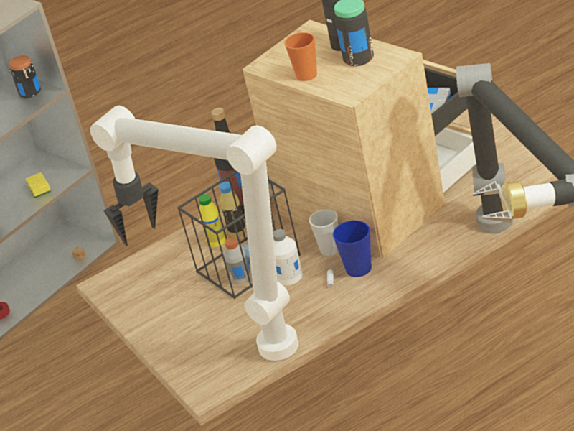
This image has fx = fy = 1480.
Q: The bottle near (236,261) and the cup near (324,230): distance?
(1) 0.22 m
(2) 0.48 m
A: 1
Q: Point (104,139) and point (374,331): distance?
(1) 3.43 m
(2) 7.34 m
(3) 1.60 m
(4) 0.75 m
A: 3
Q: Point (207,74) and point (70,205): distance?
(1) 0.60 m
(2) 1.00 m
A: 2
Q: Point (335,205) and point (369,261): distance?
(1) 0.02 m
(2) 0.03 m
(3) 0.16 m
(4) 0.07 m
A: 3
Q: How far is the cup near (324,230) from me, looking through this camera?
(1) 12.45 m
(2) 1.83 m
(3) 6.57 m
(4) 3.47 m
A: 4
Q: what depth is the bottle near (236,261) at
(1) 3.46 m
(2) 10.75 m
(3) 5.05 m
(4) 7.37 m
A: 1
